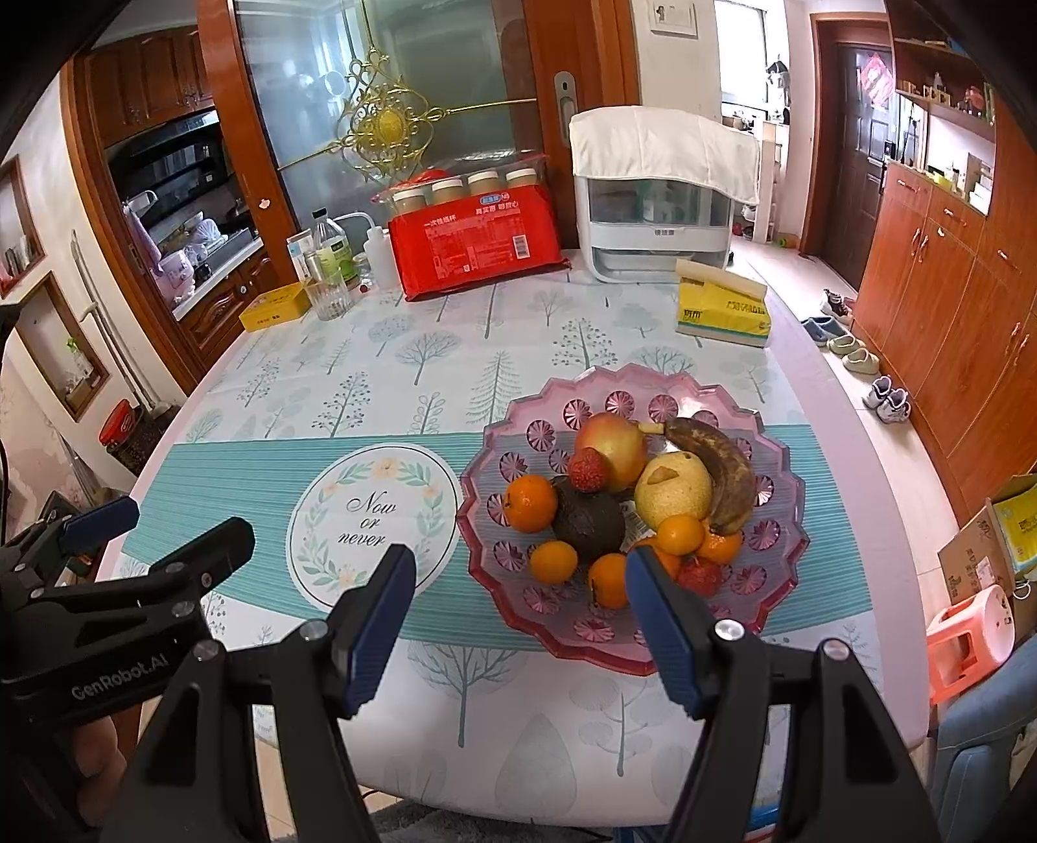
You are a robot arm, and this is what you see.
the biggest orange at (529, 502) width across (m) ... 0.040
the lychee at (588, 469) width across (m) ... 0.033
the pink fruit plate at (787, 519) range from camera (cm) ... 25.1
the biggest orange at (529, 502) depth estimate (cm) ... 28.5
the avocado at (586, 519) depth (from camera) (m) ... 0.287
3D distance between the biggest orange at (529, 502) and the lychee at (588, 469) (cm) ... 4.9
